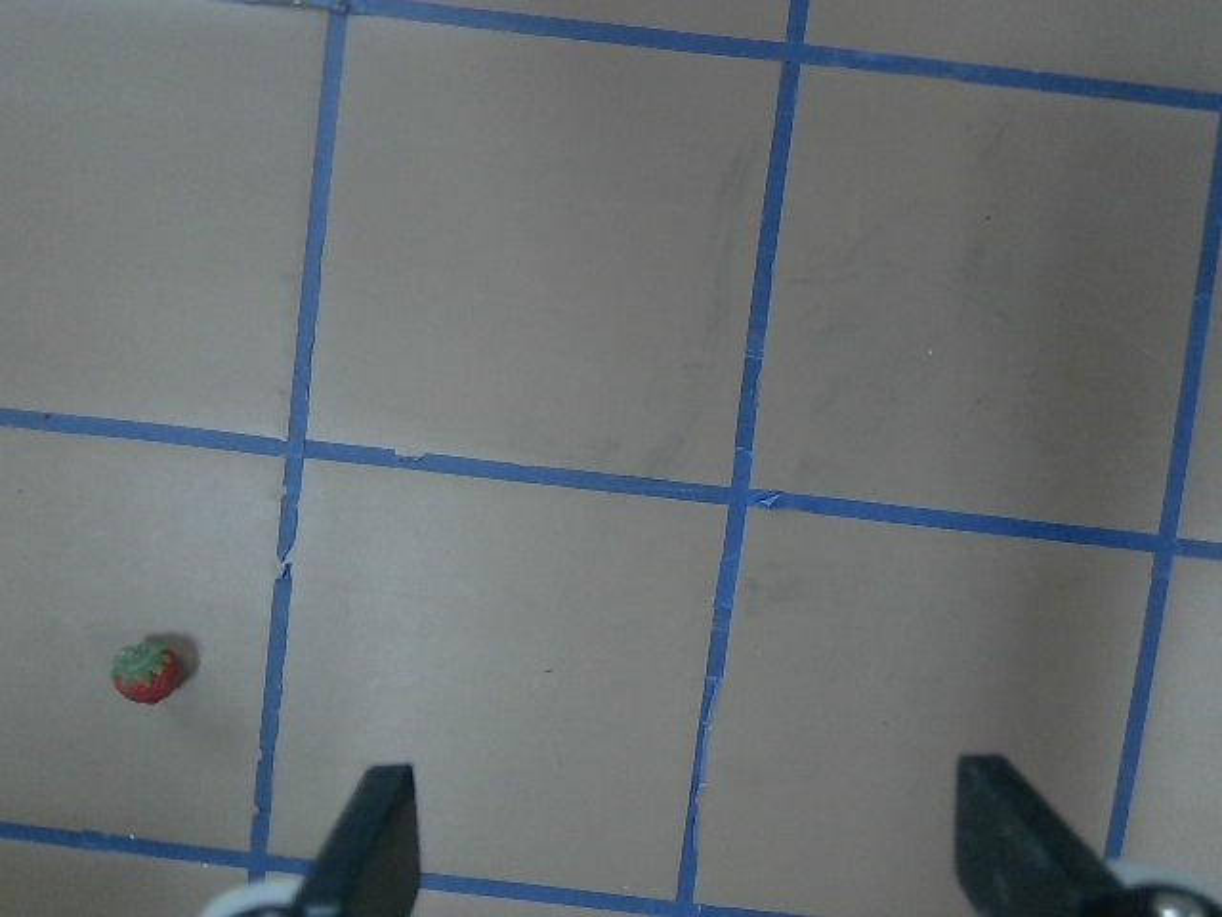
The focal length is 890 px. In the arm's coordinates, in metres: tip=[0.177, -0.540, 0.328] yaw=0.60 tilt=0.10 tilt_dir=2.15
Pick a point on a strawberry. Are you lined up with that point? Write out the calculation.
Strawberry: pixel (146, 669)
Where the gripper would land: (642, 561)
Gap right in the picture ≈ -0.263 m
Gap up in the picture ≈ -0.048 m
Picture right, in the arm's axes = (cos(yaw), sin(yaw)) = (cos(0.60), sin(0.60)) = (0.825, 0.565)
Picture up, in the arm's axes = (-sin(yaw), cos(yaw)) = (-0.565, 0.825)
Move = gap right × picture right + gap up × picture up = -0.263 × (0.825, 0.565) + (-0.048) × (-0.565, 0.825) = (-0.190, -0.188) m
New position = tip + move = (0.177, -0.540) + (-0.190, -0.188) = (-0.013, -0.728) m
Distance to move = √((-0.190)² + (-0.188)²) = 0.267 m
Lined up (within 0.02 m)? 0.267 ≥ 0.02, so no
